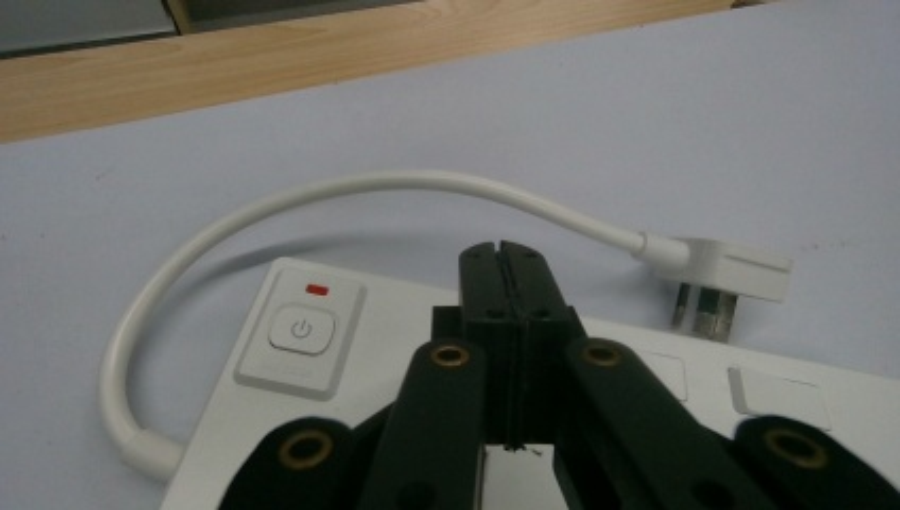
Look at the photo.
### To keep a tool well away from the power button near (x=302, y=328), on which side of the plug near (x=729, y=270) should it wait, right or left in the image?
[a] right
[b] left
[a] right

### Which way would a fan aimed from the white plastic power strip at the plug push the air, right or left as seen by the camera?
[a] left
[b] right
[b] right

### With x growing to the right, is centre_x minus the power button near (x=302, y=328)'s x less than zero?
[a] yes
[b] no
[b] no

